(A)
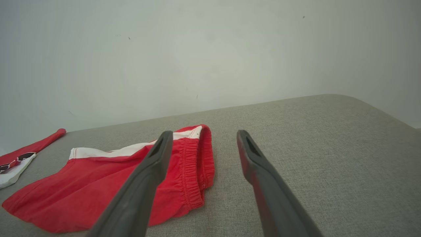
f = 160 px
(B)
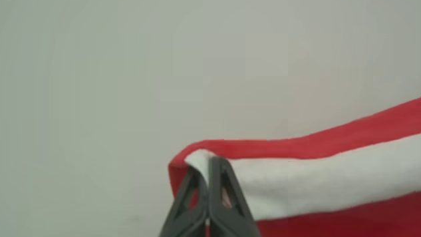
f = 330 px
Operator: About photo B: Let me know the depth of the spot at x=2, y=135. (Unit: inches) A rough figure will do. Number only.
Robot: 9
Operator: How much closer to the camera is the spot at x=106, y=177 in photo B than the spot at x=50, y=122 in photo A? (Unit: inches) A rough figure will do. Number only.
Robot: 18
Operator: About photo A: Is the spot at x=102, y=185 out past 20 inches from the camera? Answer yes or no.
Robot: no
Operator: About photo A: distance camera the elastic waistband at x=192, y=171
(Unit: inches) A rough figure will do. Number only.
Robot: 7
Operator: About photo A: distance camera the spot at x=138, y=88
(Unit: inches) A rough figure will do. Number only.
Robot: 24
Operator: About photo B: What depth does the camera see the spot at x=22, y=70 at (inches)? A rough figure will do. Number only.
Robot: 9
